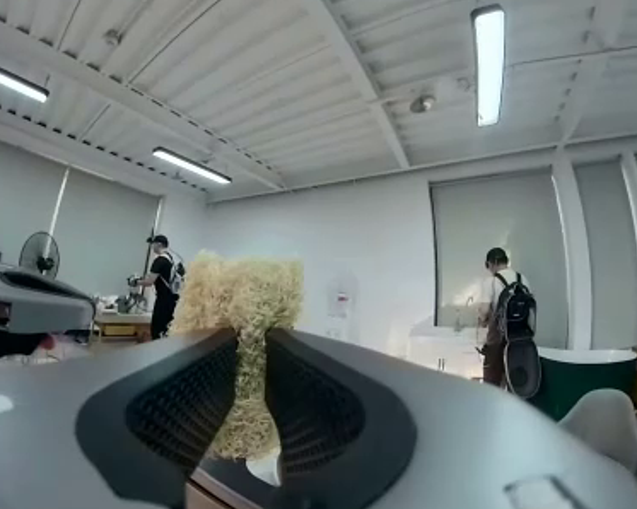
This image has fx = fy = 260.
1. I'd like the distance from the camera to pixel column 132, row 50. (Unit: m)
1.16 m
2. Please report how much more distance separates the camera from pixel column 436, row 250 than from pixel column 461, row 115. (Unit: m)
0.81 m
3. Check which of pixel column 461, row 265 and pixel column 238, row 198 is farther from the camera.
pixel column 238, row 198
